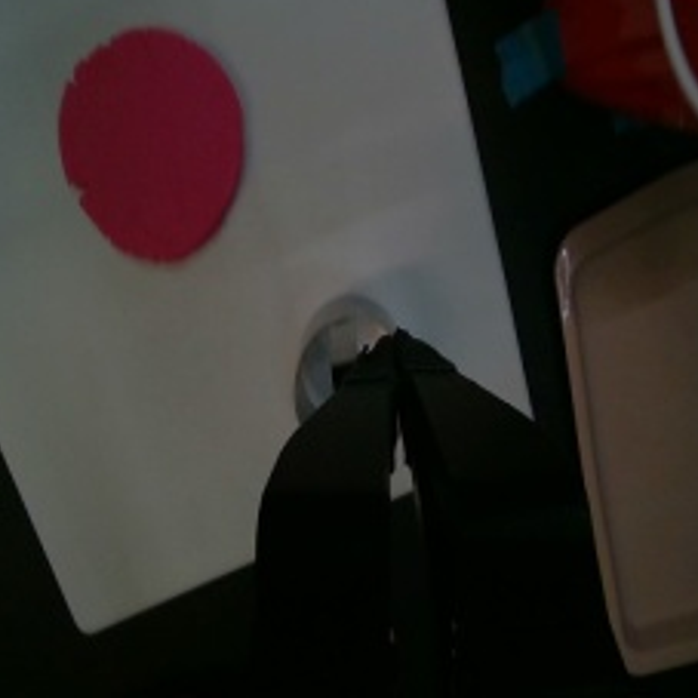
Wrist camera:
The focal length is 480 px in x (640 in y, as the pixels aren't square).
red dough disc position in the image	152,146
